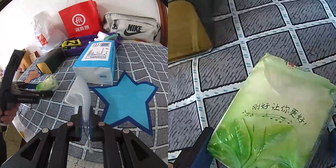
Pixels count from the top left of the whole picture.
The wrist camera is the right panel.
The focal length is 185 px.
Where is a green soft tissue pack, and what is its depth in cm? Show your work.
Location: (273, 114)
Endpoints: (231, 102), (316, 144)
Apparent size = sqrt((316 - 231)^2 + (144 - 102)^2) = 95 px
Physical size: about 5.4 cm
Distance = focal length * physical size / apparent size = 185 * 5.4 / 95 = 10.5 cm
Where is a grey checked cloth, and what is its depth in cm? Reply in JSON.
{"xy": [276, 18], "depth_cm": 16.1}
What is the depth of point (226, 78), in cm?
13.6
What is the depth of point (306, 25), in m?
0.158
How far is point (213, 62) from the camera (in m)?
0.143
